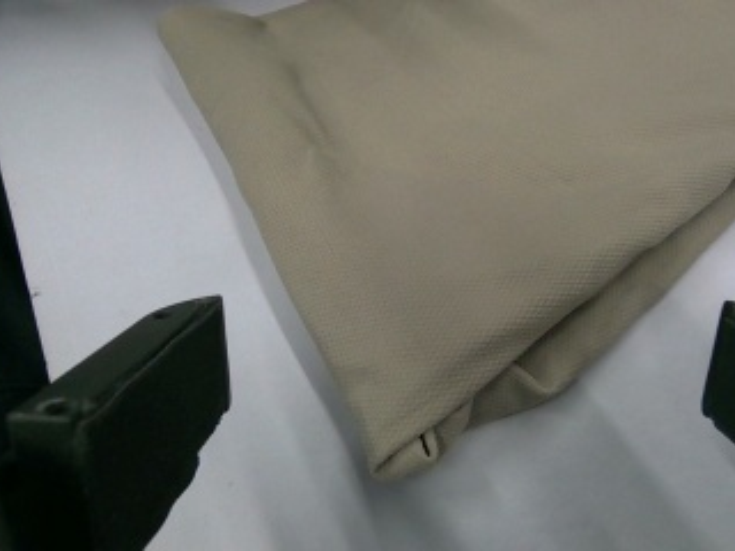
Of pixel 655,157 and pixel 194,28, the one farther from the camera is pixel 194,28.
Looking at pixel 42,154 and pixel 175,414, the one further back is pixel 42,154.
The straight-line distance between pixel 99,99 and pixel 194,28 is 60mm.
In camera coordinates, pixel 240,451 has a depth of 127mm.
